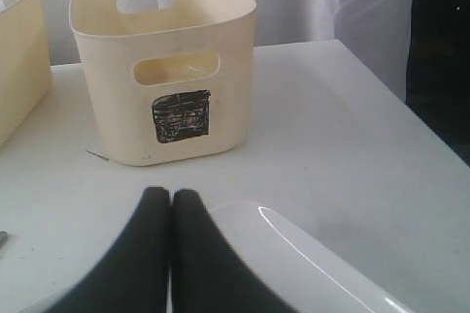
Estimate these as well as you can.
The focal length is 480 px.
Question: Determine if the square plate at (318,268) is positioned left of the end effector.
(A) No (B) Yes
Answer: A

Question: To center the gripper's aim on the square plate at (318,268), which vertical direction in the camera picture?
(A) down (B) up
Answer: A

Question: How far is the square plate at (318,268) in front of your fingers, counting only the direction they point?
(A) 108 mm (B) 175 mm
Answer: B

